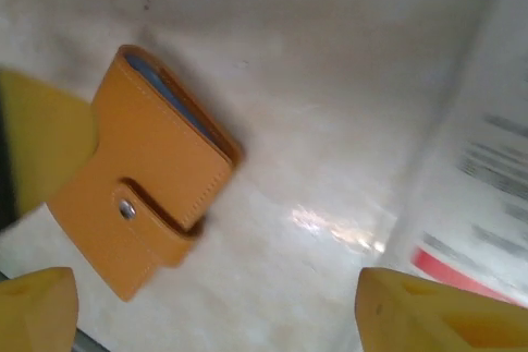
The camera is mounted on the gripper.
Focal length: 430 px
**Question:** If this photo were mirrored left to right, would the booklet end up on the right half?
**Answer:** yes

**Question:** With pixel x increasing to the right, is the white pencil case located at column 503, row 156's x-coordinate minus the image centre's x positive or negative?
**Answer:** positive

